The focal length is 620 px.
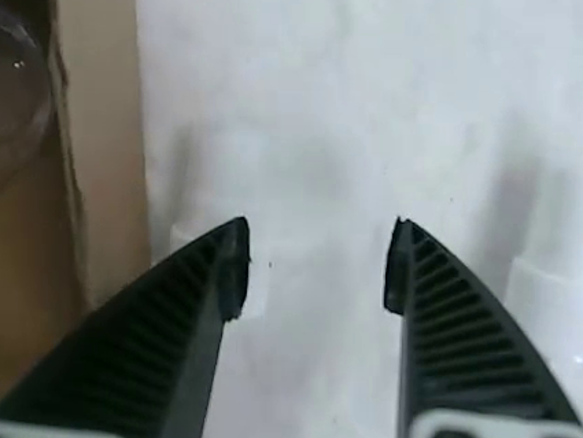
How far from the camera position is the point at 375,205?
15.9 cm

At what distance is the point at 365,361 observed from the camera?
0.563 ft

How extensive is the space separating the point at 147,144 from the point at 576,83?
108 millimetres

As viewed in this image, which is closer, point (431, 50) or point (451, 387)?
point (451, 387)

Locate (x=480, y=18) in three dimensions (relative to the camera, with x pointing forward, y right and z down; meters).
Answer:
(0.146, 0.045, -0.048)

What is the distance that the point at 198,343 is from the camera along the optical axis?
10.8 cm

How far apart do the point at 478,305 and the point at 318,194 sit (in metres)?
0.061

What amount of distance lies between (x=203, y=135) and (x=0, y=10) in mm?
57

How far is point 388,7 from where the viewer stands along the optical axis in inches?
5.76

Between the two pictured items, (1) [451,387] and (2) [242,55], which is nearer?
(1) [451,387]

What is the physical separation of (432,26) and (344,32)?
0.021 m

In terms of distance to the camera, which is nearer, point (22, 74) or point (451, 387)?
point (451, 387)

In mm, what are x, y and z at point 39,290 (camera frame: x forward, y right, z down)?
(169, -68, 19)

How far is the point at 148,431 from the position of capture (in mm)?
87

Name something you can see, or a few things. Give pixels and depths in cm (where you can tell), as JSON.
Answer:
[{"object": "table", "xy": [460, 14], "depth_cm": 14.6}, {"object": "box", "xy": [104, 124]}]

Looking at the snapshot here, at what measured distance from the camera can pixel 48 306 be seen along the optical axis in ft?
0.557

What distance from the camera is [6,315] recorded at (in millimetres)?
170

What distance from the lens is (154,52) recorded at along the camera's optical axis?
0.152 meters
